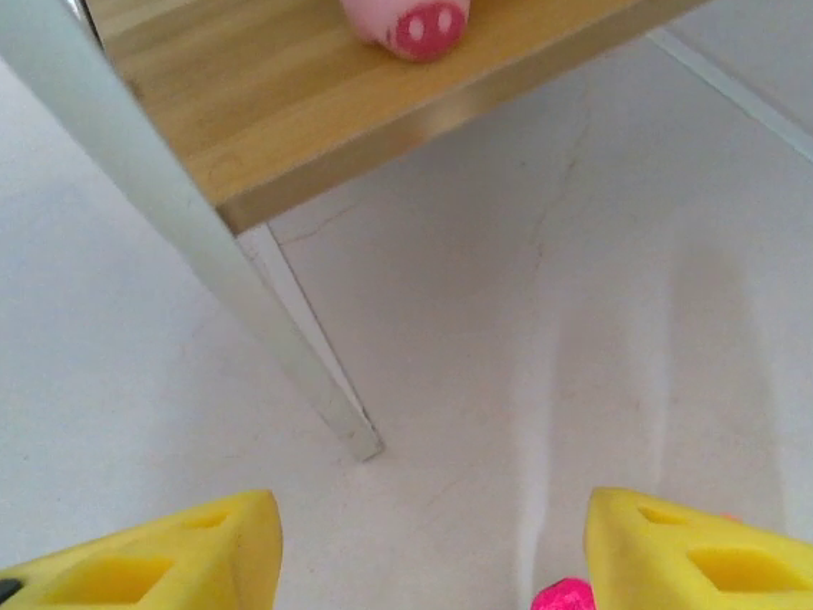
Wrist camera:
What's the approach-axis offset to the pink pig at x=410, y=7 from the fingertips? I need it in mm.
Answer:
66
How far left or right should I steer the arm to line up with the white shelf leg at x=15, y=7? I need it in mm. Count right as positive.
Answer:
-55
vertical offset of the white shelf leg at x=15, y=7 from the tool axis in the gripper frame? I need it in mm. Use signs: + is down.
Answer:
-76
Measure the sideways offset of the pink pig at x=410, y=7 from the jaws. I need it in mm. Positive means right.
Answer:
-5
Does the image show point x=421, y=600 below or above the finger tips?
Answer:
below
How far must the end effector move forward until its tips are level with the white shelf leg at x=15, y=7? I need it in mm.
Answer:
14
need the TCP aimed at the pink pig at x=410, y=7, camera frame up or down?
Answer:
up
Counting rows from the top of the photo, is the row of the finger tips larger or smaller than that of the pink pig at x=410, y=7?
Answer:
larger
